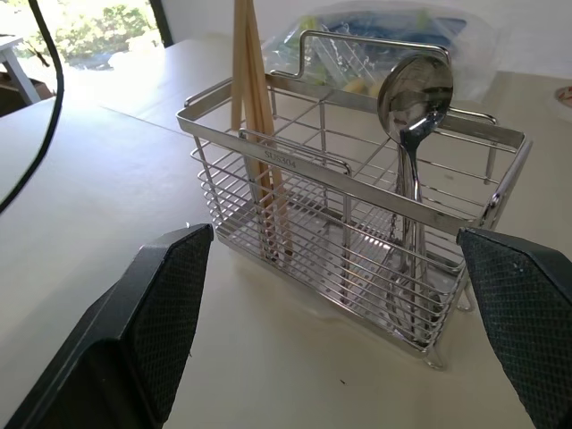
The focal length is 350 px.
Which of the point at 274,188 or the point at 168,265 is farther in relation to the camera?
the point at 274,188

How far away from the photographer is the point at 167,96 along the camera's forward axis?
2.200 ft

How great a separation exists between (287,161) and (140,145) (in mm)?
404

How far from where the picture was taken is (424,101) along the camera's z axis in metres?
0.194

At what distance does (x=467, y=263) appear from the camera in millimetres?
98

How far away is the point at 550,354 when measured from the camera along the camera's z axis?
0.212ft

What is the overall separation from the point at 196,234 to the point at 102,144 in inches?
21.36

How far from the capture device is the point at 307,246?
33.5cm

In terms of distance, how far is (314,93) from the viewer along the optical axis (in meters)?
0.270

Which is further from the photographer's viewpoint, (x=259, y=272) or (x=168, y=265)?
(x=259, y=272)

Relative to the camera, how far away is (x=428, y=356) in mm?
250

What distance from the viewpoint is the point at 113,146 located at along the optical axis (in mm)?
542

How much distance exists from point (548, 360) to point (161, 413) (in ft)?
0.240

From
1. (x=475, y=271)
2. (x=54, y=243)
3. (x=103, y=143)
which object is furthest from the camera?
(x=103, y=143)

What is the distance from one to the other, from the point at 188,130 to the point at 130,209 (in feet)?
0.690

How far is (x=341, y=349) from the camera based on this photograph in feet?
0.863

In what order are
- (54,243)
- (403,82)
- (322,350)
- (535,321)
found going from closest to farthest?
(535,321) < (403,82) < (322,350) < (54,243)

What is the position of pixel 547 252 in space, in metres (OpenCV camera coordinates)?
(0.057, 0.008, 0.074)

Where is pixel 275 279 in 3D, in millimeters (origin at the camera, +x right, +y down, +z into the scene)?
(-6, 59, 321)

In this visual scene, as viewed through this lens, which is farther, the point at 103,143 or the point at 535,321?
the point at 103,143

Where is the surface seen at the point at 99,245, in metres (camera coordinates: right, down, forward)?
(-0.197, 0.033, 0.379)

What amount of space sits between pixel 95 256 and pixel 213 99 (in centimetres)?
22.1
